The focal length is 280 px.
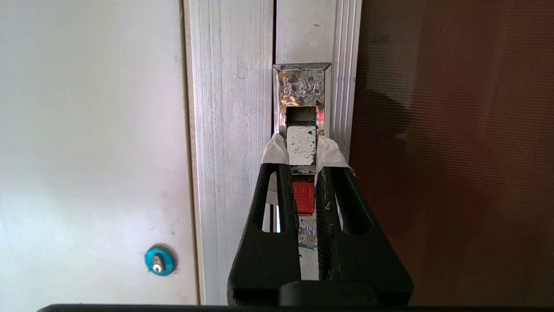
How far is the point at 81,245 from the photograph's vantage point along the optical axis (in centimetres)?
42.0

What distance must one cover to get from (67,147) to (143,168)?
112 mm

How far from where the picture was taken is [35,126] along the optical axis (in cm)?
37.2

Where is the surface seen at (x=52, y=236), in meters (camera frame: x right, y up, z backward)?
(-0.347, -0.121, -0.420)

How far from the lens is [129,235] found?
0.405 metres

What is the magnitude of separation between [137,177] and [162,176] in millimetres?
37

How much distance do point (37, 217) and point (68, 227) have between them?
0.049 m

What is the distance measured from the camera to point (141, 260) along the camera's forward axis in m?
0.413

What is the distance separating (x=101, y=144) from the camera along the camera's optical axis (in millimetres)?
369

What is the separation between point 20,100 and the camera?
1.191 ft

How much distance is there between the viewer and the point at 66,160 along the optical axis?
0.382 m

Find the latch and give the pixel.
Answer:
(301, 147)

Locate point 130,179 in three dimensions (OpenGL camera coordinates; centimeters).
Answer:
(-20.2, -3.0, -37.9)

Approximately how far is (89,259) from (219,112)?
34.9 cm

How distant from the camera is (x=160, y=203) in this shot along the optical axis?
0.385 meters
